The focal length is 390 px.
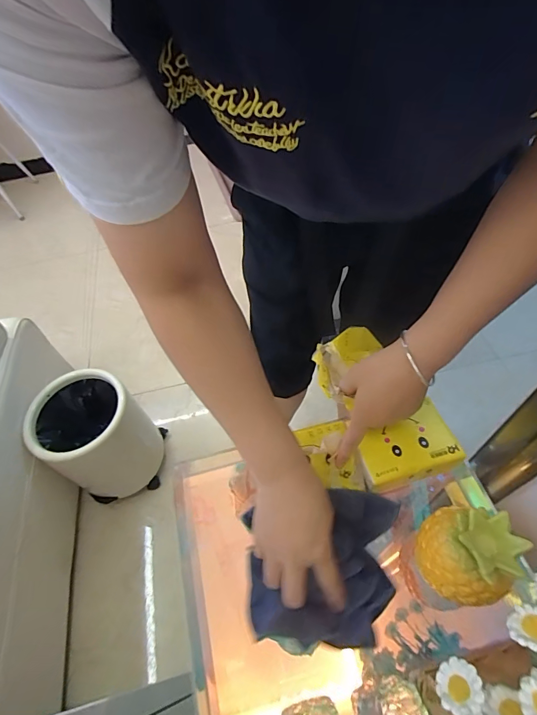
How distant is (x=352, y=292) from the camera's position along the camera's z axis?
562mm

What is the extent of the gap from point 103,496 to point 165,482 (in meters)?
0.168

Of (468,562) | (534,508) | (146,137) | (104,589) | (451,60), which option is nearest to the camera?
(451,60)

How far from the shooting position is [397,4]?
0.166 m

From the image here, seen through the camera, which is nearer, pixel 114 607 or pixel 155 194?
pixel 155 194

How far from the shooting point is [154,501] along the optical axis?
110.9 centimetres

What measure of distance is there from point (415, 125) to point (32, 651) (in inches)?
42.68

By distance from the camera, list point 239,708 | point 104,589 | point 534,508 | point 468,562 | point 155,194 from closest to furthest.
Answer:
point 155,194, point 468,562, point 534,508, point 239,708, point 104,589

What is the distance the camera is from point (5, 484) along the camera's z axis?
0.799 meters

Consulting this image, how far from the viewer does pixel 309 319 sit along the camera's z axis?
0.639 metres

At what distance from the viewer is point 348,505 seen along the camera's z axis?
46.4 centimetres

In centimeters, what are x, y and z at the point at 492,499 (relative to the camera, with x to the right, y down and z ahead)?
(25.2, 16.0, 43.4)

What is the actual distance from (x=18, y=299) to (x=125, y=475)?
104.4cm

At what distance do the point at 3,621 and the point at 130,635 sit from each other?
1.220ft

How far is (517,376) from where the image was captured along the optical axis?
3.774ft

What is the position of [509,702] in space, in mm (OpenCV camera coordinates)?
(130, 186, 208)

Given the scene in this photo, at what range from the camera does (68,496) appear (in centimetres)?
100.2

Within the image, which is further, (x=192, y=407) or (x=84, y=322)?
(x=84, y=322)

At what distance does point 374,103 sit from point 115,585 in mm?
1190

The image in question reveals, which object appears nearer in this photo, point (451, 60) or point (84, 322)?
point (451, 60)

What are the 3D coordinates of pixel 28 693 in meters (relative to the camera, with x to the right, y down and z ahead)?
(-0.470, 0.658, 0.755)

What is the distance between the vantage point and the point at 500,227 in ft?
1.077

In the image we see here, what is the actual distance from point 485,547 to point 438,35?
39.1 centimetres
